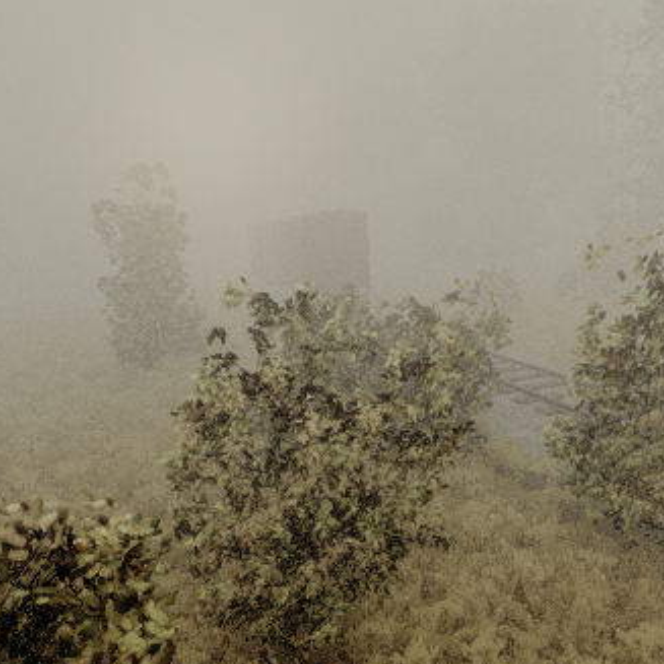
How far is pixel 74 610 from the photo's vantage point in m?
4.08

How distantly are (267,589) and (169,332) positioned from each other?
2216 centimetres

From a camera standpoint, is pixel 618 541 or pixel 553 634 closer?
pixel 553 634

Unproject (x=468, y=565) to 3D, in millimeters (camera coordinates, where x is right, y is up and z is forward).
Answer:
(2030, -3552, 9548)

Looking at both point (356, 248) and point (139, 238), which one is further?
point (356, 248)

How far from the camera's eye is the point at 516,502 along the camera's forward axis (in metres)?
11.4

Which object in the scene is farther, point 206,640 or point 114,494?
point 114,494

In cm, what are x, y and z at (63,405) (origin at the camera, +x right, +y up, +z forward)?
(-860, -238, 2001)

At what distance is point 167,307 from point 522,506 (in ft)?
65.5

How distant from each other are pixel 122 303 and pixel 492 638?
859 inches

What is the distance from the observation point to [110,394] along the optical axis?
21838 mm

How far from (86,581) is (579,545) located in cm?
763

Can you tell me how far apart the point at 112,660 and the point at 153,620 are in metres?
0.39

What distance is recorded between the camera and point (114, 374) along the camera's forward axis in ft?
80.0

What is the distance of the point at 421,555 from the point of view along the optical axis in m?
9.27

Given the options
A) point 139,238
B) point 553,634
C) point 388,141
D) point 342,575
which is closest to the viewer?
point 342,575

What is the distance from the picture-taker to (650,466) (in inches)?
352

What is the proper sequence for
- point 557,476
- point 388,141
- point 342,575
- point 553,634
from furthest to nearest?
1. point 388,141
2. point 557,476
3. point 553,634
4. point 342,575

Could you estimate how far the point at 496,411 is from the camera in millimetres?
15758
